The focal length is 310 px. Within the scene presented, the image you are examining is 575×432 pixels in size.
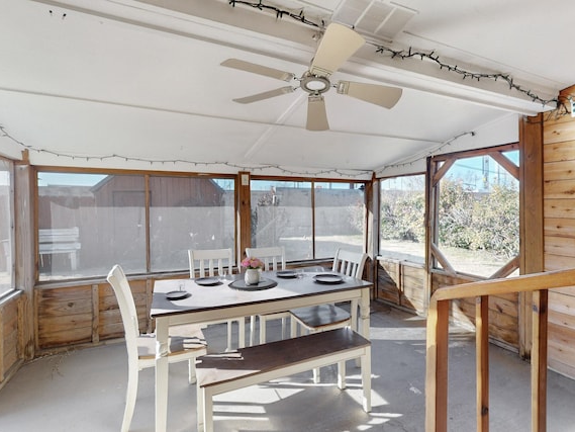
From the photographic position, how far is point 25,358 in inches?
126

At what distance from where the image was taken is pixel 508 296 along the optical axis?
326 centimetres

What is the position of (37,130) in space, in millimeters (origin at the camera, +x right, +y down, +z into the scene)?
(-2210, -763, 2882)

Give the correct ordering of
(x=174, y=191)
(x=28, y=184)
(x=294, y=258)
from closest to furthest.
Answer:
(x=28, y=184) → (x=174, y=191) → (x=294, y=258)

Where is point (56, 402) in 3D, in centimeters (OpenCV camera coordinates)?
(-180, 145, 253)

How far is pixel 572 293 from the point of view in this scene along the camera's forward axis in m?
2.63

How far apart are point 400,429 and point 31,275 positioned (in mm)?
3671

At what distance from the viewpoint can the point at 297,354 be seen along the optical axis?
2.24 meters

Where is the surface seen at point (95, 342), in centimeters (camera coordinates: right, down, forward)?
(-209, 138, 352)

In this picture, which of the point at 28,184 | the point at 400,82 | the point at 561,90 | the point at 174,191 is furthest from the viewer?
the point at 174,191

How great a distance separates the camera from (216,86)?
93.4 inches

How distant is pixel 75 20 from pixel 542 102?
3431mm

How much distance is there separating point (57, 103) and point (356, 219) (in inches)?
160

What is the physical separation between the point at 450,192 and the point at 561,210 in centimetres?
130

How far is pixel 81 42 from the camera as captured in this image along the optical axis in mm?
1817

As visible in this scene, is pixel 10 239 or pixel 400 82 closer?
pixel 400 82

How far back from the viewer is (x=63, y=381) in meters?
2.82

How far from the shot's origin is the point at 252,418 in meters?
2.30

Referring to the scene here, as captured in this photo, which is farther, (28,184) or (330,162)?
(330,162)

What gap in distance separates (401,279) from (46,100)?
176 inches

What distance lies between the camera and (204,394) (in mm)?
1882

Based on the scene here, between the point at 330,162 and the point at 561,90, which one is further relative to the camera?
the point at 330,162

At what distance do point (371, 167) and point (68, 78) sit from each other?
3877 mm
